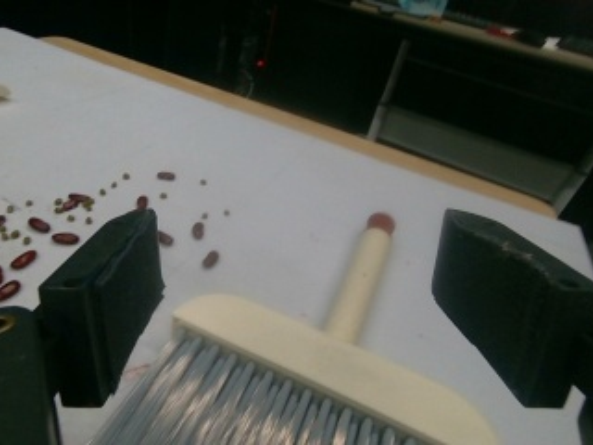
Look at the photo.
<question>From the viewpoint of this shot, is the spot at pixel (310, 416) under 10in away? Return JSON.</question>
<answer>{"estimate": true}</answer>
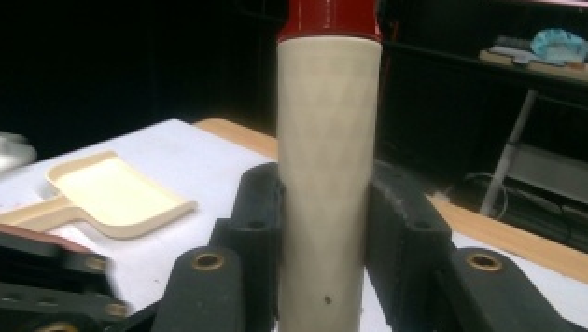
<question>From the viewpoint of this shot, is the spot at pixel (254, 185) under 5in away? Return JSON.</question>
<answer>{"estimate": true}</answer>
